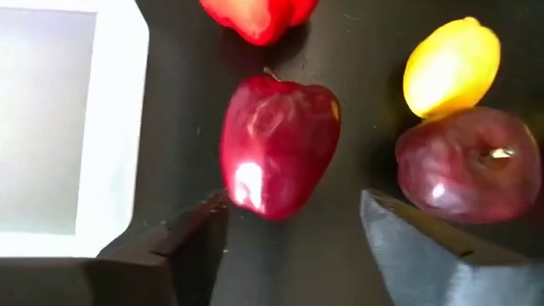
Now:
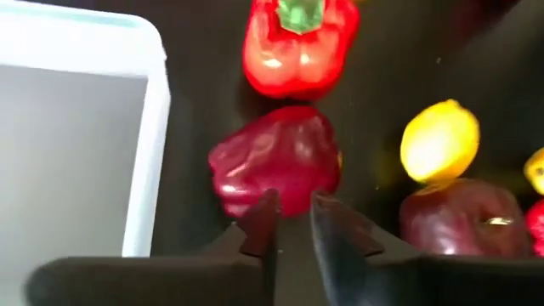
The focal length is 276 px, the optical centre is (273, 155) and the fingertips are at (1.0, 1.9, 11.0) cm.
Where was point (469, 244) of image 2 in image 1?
[460, 180]
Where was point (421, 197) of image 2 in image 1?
[414, 131]
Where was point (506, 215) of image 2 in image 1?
[509, 145]
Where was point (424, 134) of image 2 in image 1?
[429, 60]
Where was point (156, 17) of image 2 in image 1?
out of view
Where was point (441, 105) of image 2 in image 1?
[452, 24]
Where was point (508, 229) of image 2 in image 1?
[515, 163]
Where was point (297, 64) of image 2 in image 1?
out of view
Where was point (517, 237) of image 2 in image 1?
[522, 172]
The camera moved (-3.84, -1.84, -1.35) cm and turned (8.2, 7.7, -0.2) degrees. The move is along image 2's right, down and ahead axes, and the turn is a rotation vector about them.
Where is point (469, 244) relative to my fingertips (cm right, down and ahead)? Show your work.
Match in image 1: (460, 180)
Lens distortion: small
Without the rotation = (460, 180) rotated by (-8.2, -7.7, 0.2) degrees = (413, 218)
Parallax in x = 413 - 469 = -56 px
Pixels from centre = 413 - 273 = 140 px
Depth = (focal length * move right - pixels from centre * move ahead) / parallax = (276 * (-3.84) - 140 * (-1.35)) / (-56) = (-1059.84 - (-189)) / (-56) = -870.84 / (-56) = 15.6 cm
Right of the camera = (x - centre x) * depth / focal length = (469 - 273) * 15.6 / 276 = 11.1 cm
Down from the camera = (y - centre y) * depth / focal length = (244 - 155) * 15.6 / 276 = 5.0 cm
From the fingertips = (right, down, depth) - fingertips = (11.1, 5.0, 15.6) - (1.0, 1.9, 11.0) = (10.1, 3.1, 4.6) cm
If I closed now, would that point be between the fingertips? no
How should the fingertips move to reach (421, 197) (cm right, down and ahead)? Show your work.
Match in image 1: (414, 131)
Lens distortion: small
Without the rotation = (414, 131) rotated by (-8.2, -7.7, 0.2) degrees = (370, 171)
Parallax in x = 370 - 421 = -51 px
Pixels from centre = 370 - 273 = 97 px
Depth = (focal length * move right - pixels from centre * move ahead) / parallax = (276 * (-3.84) - 97 * (-1.35)) / (-51) = (-1059.84 - (-130.95)) / (-51) = -928.89 / (-51) = 18.2 cm
Right of the camera = (x - centre x) * depth / focal length = (421 - 273) * 18.2 / 276 = 9.8 cm
Down from the camera = (y - centre y) * depth / focal length = (197 - 155) * 18.2 / 276 = 2.8 cm
From the fingertips = (right, down, depth) - fingertips = (9.8, 2.8, 18.2) - (1.0, 1.9, 11.0) = (8.8, 0.9, 7.2) cm
If I closed now, would that point be between the fingertips? no
